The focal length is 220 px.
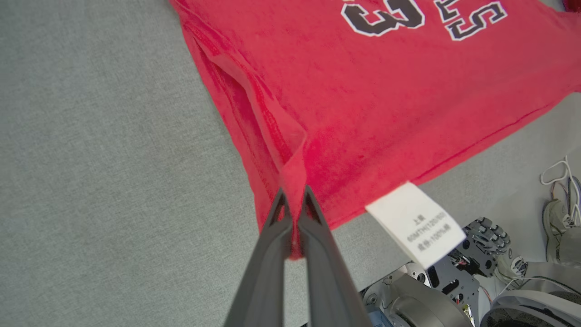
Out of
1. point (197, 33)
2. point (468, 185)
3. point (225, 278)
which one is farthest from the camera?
point (468, 185)

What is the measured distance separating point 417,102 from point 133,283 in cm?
29.3

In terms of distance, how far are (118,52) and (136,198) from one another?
0.439 feet

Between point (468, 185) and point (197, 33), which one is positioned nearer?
point (197, 33)

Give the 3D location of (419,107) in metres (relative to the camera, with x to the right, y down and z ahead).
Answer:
(0.113, -0.045, 0.193)

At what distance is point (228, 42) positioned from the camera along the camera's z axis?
17.4cm

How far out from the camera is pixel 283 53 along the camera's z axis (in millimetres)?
178

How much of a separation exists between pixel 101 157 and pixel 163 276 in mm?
117

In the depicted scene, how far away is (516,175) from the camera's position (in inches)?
10.06

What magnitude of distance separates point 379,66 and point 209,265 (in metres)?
0.229

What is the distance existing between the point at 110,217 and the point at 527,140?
17.93 inches

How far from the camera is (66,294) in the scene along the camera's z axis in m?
0.183

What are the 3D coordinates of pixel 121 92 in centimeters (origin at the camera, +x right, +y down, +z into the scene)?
(-14.9, -5.9, 19.5)

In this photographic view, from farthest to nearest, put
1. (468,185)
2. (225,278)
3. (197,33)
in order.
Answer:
(468,185) > (225,278) > (197,33)

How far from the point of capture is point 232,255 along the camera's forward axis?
201 millimetres

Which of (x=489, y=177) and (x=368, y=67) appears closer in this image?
(x=368, y=67)

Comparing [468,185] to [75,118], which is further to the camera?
[468,185]

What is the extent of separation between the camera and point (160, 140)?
0.641 ft

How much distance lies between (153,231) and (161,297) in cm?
5.8

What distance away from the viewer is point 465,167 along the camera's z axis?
23.9 centimetres

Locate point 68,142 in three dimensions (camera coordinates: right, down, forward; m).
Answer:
(-0.194, -0.015, 0.189)

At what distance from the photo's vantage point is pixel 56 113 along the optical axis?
189mm

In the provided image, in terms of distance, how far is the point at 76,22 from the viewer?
0.642 ft
